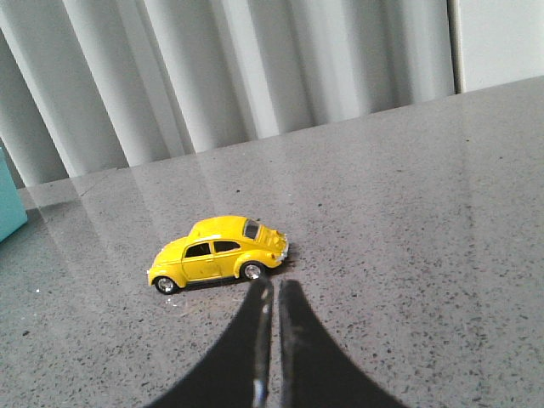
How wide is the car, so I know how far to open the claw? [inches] around 1.8 inches
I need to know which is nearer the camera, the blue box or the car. the car
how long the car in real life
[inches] around 4.0 inches
